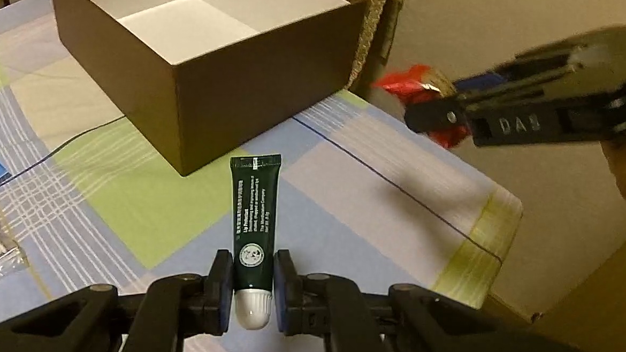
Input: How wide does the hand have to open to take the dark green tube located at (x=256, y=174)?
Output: 1.4 cm.
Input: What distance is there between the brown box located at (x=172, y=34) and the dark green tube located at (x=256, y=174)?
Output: 44.3 cm.
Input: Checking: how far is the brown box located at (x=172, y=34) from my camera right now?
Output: 53.1 cm.
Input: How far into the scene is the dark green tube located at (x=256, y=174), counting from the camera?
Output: 14.5 cm.
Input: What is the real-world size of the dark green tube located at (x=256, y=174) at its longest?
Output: 6.2 cm.
